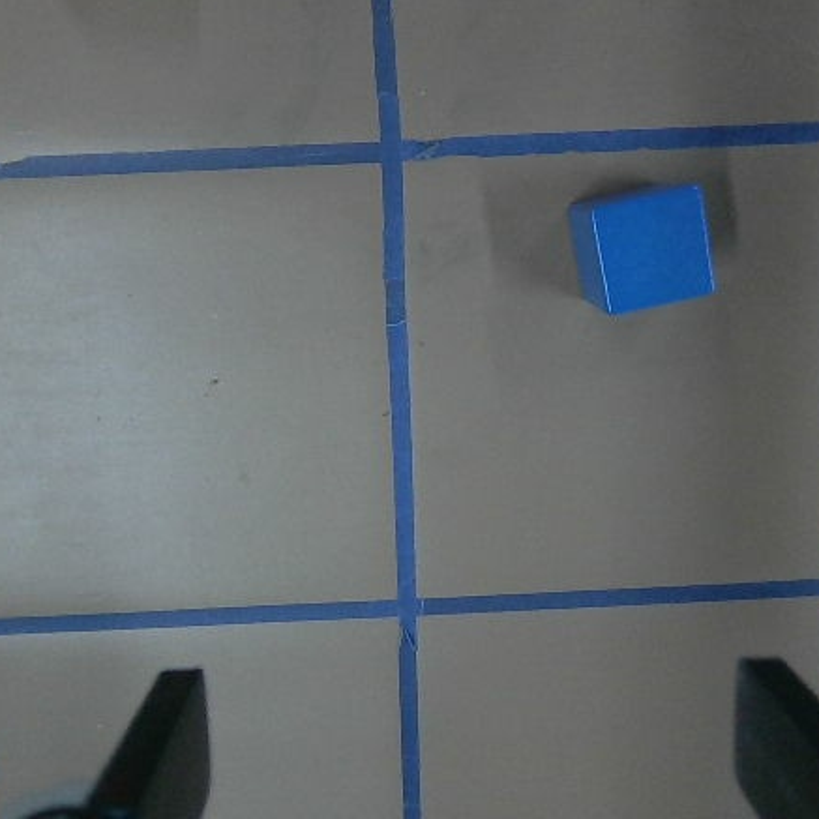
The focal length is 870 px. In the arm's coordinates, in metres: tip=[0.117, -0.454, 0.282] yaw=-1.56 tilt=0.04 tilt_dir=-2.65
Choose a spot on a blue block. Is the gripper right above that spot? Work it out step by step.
Blue block: pixel (641, 242)
Where the gripper would land: (415, 399)
Gap right in the image: about 0.100 m
Gap up in the image: about 0.078 m
Image right, in the arm's axes = (cos(yaw), sin(yaw)) = (cos(-1.56), sin(-1.56)) = (0.011, -1.000)
Image up, in the arm's axes = (-sin(yaw), cos(yaw)) = (1.000, 0.011)
Move = gap right * image right + gap up * image up = 0.100 * (0.011, -1.000) + 0.078 * (1.000, 0.011) = (0.079, -0.099) m
New position = tip + move = (0.117, -0.454) + (0.079, -0.099) = (0.196, -0.553) m
Distance to move = sqrt(0.079^2 + (-0.099)^2) = 0.127 m
Lined up (within 0.02 m)? 0.127 >= 0.02, so no
